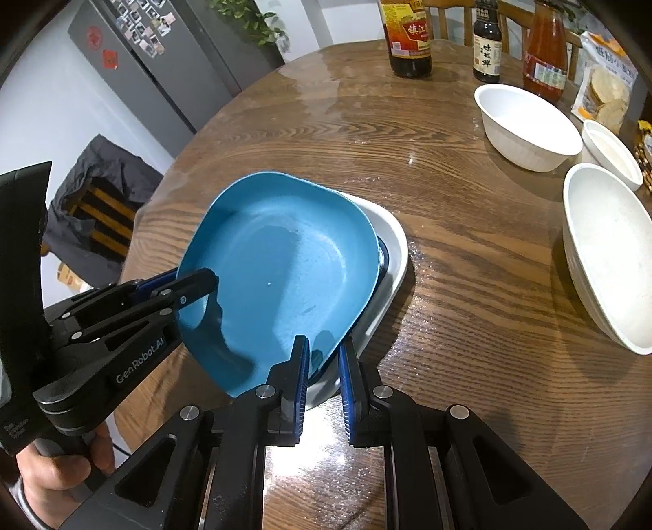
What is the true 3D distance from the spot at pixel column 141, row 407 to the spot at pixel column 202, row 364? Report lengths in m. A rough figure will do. 0.14 meters
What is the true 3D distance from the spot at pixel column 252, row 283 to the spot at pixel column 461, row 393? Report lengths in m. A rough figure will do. 0.15 meters
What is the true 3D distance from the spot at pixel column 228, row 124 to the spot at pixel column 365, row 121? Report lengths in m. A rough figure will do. 0.24 meters
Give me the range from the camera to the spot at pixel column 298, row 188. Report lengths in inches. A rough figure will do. It's roughly 6 inches from the lens.
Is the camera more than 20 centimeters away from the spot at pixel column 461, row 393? nope
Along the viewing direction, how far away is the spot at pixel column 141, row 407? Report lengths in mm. Close to 183 millimeters.
